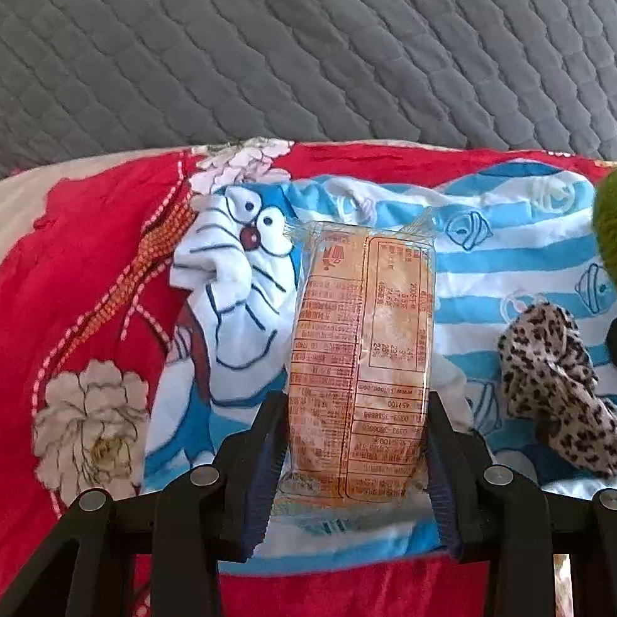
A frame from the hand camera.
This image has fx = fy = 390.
What would you say the width of the snack packet is in metres?
Answer:
0.037 m
Depth to the grey quilted cover, please. Give it in metres.
Answer:
0.299 m
distance from camera to the snack packet in metres?
Answer:
0.100 m
What's the straight distance from the grey quilted cover at x=115, y=10 over to the snack packet at x=360, y=362 in metres?
Answer:
0.508 m
